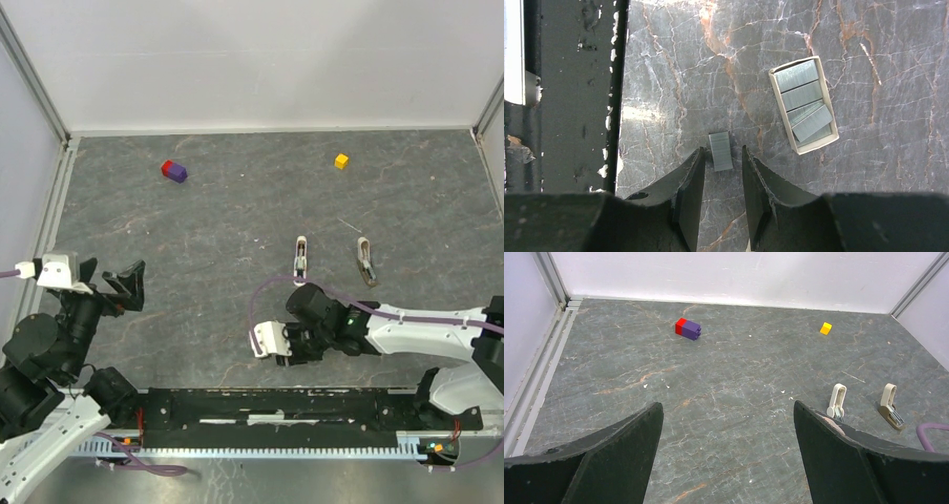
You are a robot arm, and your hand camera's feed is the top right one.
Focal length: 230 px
how far from the staple strip at (721, 151) are the gripper tips right now 0.1 inches
